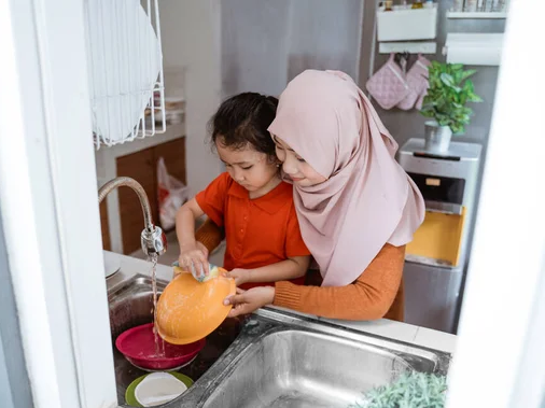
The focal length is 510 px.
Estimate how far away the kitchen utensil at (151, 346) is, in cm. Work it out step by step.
Opposite edges: (117, 335), (192, 360)
True span ≈ 18.3 cm
Span in pixels = sqrt((192 - 117)^2 + (360 - 335)^2) = 79 px
Depth = focal length * true span / span in pixels = 510 * 18.3 / 79 = 118.1 cm
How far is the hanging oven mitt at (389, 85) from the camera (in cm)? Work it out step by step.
Opposite edges: (393, 54), (384, 109)
True span ≈ 28.6 cm
Span in pixels = sqrt((393 - 384)^2 + (109 - 54)^2) = 56 px
Depth = focal length * true span / span in pixels = 510 * 28.6 / 56 = 260.5 cm
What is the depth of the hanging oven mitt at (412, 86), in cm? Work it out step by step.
Opposite edges: (422, 55), (408, 110)
True span ≈ 28.3 cm
Span in pixels = sqrt((422 - 408)^2 + (110 - 55)^2) = 57 px
Depth = focal length * true span / span in pixels = 510 * 28.3 / 57 = 253.2 cm
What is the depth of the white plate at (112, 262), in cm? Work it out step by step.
Opposite edges: (104, 250), (106, 278)
True span ≈ 7.5 cm
Span in pixels = sqrt((106 - 104)^2 + (278 - 250)^2) = 28 px
Depth = focal length * true span / span in pixels = 510 * 7.5 / 28 = 136.6 cm
